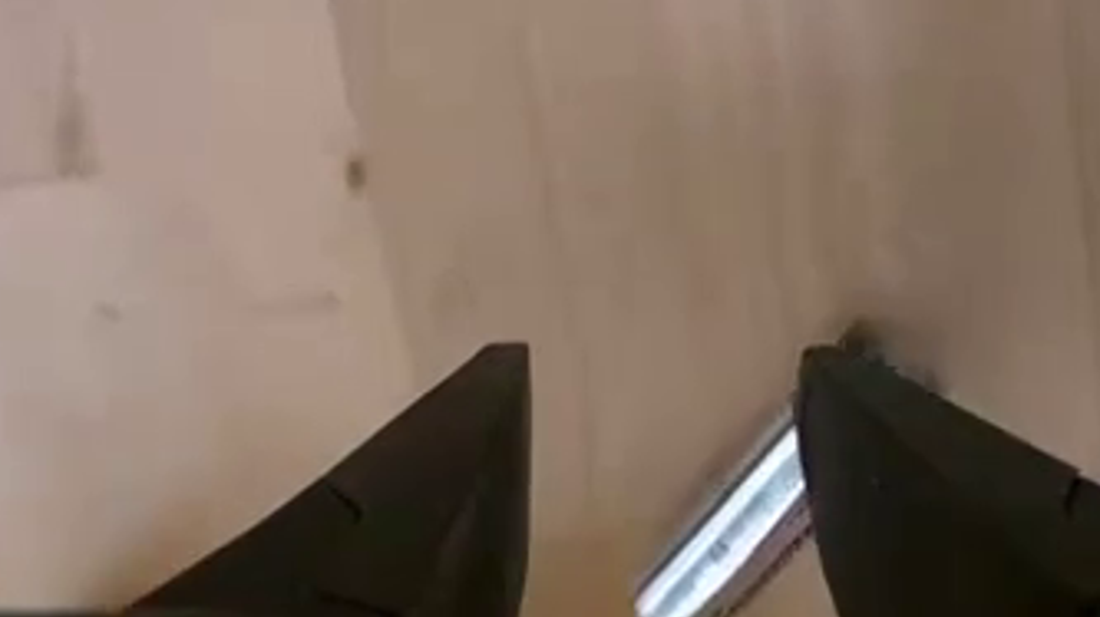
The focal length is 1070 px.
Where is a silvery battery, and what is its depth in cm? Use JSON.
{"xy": [725, 542], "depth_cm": 14.4}
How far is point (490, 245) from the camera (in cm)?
14.6
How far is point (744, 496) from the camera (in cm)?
14.1
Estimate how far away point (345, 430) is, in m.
0.16
